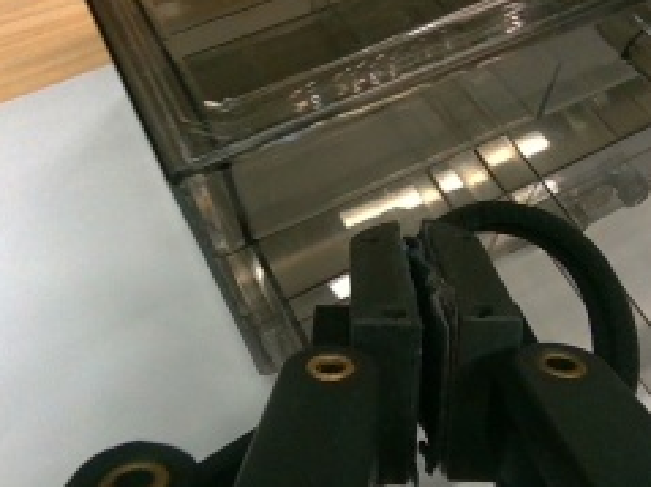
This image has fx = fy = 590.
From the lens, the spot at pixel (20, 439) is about 178 mm away.
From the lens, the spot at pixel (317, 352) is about 75 mm away.
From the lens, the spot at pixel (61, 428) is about 179 mm away.
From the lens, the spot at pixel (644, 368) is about 180 mm away.
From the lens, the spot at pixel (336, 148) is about 108 mm away.
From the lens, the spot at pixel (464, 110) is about 118 mm away.
